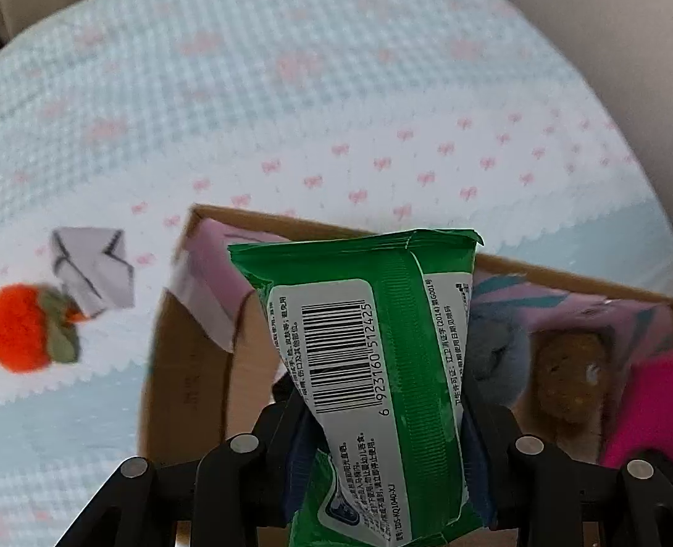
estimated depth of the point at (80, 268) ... 0.259 metres
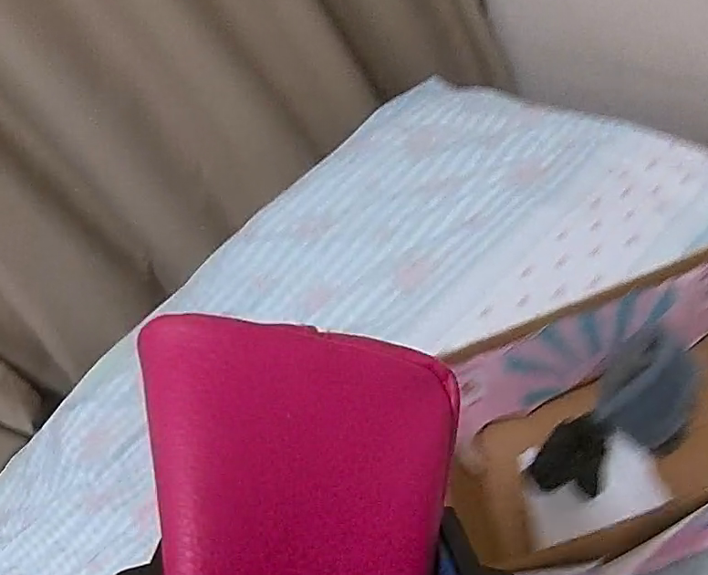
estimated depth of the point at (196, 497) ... 0.085 metres
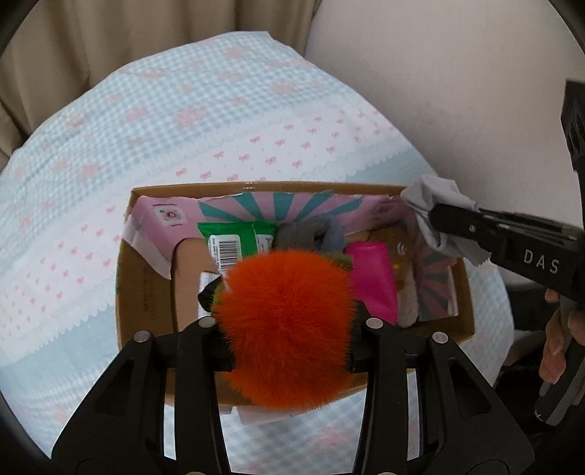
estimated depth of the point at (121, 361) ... 0.049 metres
